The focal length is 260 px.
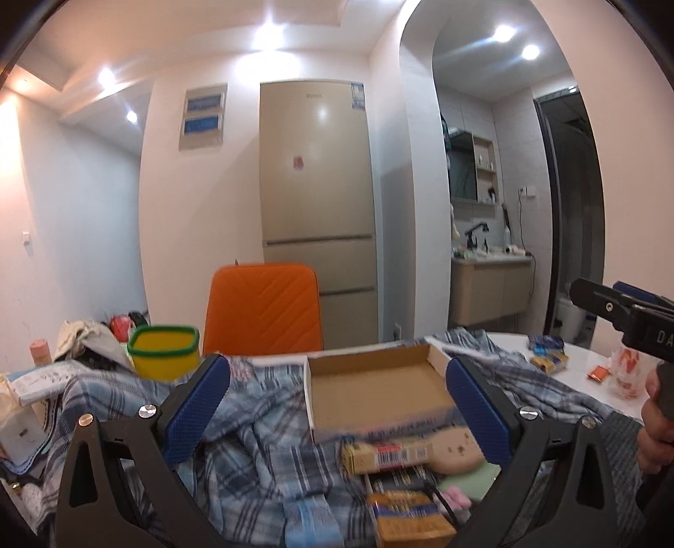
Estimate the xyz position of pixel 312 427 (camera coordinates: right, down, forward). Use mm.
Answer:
(-27, 166, 262)

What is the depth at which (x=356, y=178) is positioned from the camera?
112.4 centimetres

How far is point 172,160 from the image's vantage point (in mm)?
1343

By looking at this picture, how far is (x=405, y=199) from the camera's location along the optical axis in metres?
1.373

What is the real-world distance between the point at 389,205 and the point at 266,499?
64.30 inches

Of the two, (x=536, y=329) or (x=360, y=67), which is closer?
(x=360, y=67)

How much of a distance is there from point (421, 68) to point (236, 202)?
1.460 meters

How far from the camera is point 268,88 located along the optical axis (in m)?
0.954

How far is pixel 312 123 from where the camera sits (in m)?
1.035

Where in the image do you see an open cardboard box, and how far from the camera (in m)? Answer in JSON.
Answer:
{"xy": [375, 386], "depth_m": 0.404}

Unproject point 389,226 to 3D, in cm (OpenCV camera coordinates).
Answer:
(34.6, -35.5, 161.9)

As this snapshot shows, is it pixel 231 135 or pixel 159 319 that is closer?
pixel 231 135

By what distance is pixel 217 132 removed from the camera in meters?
1.375

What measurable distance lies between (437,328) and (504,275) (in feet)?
1.995

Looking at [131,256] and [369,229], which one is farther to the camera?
[131,256]

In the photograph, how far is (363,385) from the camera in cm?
40.8

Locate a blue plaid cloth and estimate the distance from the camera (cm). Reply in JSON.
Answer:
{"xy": [253, 455], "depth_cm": 23.3}

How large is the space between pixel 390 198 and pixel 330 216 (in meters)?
0.616

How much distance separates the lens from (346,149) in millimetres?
1091
